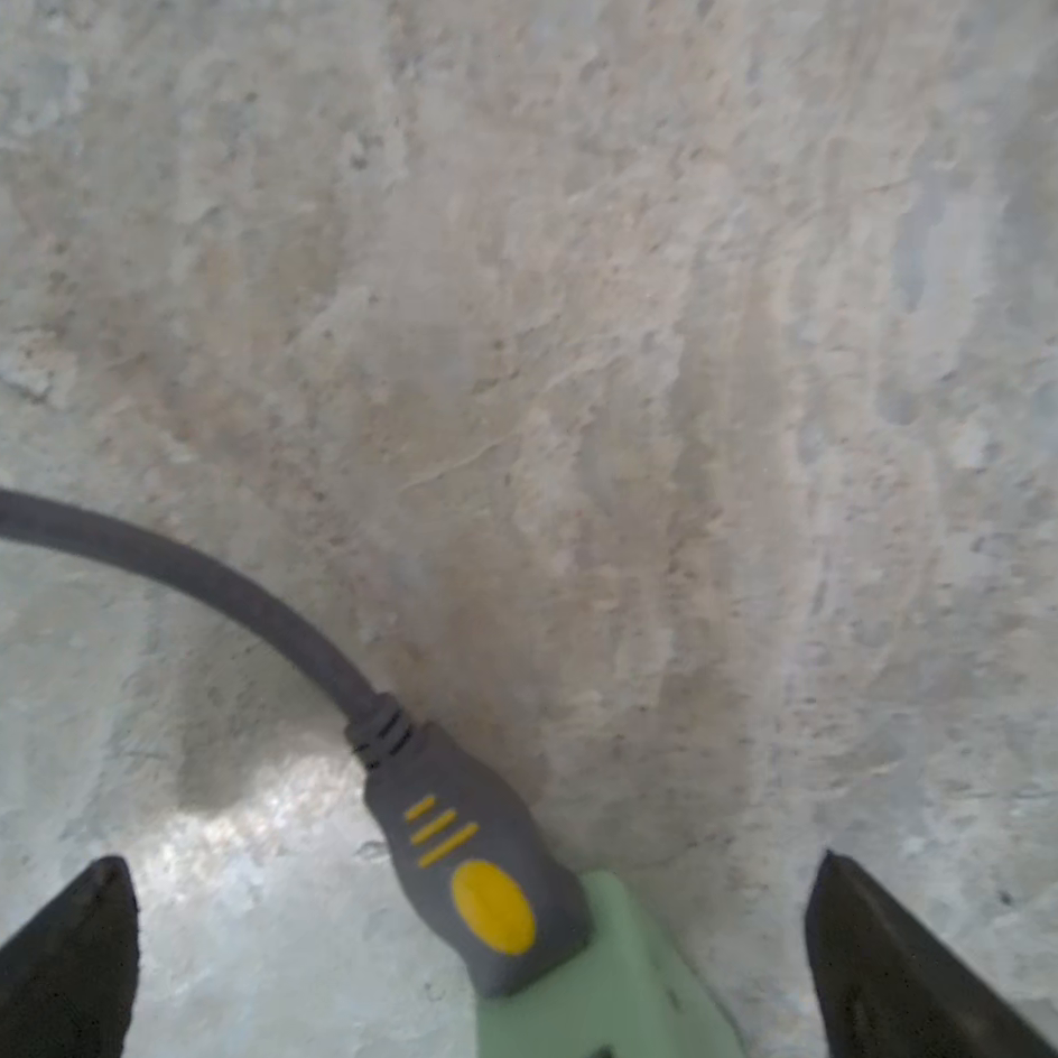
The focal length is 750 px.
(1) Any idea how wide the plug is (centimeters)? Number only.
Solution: 1.9
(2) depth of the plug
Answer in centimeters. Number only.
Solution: 9.8
